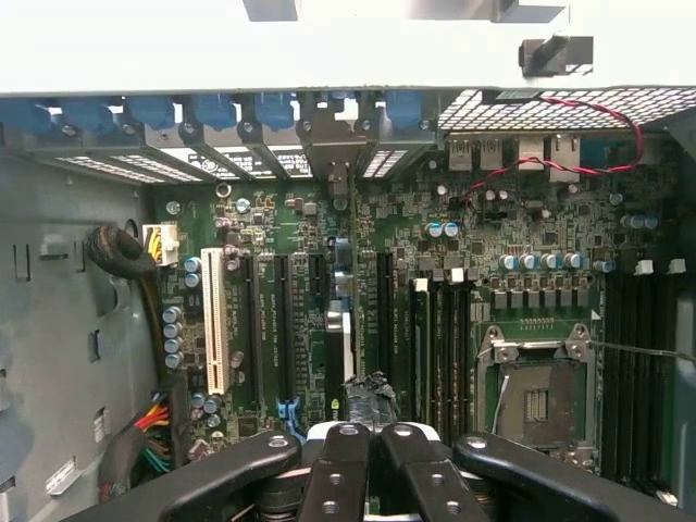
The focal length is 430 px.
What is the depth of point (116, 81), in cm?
10.7
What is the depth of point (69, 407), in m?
0.181
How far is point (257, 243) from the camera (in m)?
0.259
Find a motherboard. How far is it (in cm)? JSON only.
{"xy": [306, 285], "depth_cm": 26.2}
